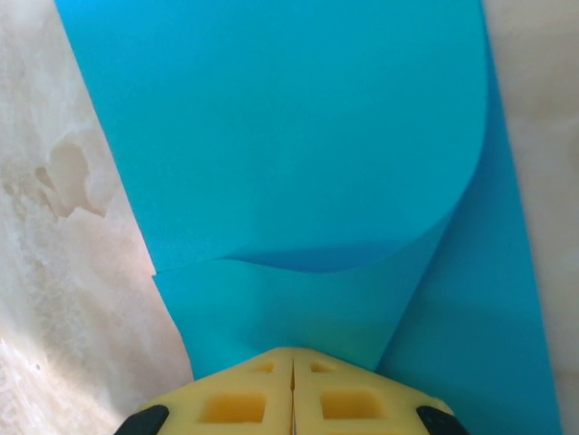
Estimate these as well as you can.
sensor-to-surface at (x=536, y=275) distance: 61 mm.
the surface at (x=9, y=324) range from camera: 212 mm.
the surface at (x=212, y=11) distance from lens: 81 mm.
